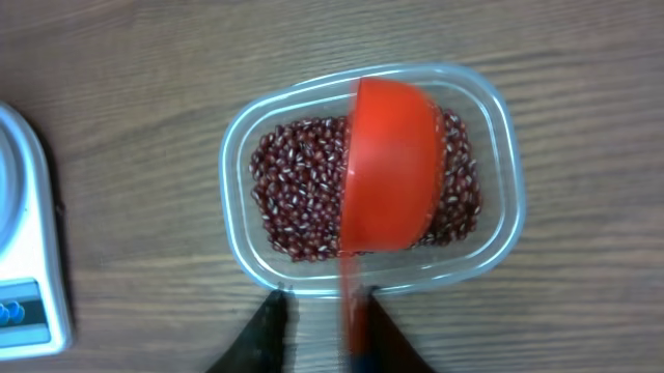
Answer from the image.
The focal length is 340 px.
**Question:** How much more must the gripper move forward for its fingers to be level with the bowl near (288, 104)?
[a] 2.2 inches
[b] 1.0 inches
[c] 4.7 inches
**Answer:** [c]

**Question:** Measure the sideways offset of the bowl from the jaws.
[a] right: 0.9 inches
[b] left: 0.9 inches
**Answer:** [b]

